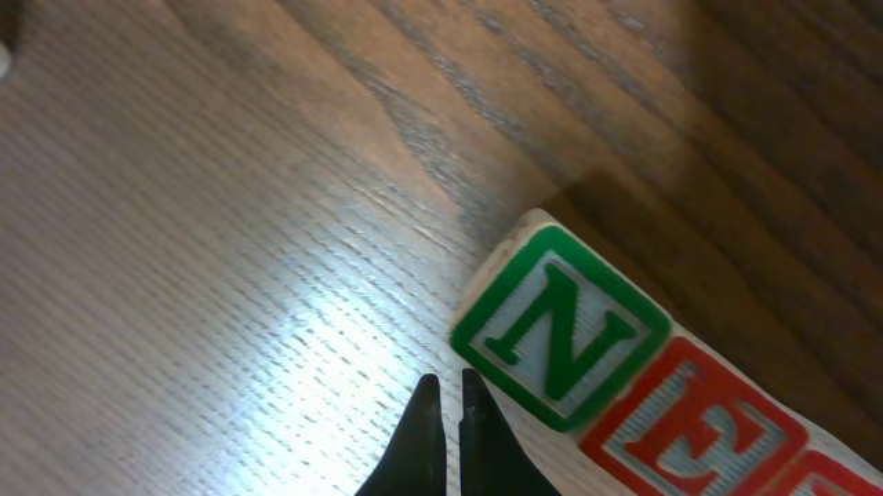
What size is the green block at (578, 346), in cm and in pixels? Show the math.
Physical size ≈ 3.1 cm
Opposite edges: (492, 274), (625, 385)
Size in the image = sqrt((625 - 492)^2 + (385 - 274)^2) = 173 px
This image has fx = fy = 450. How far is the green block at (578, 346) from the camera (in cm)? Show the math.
Distance from the camera = focal length * physical size / size in the image = 450 * 3.1 / 173 = 8.1 cm
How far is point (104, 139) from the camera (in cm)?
11.8
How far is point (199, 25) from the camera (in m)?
0.11
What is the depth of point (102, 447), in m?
0.13
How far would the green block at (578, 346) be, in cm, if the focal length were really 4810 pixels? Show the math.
Distance from the camera = focal length * physical size / size in the image = 4810 * 3.1 / 173 = 86.2 cm
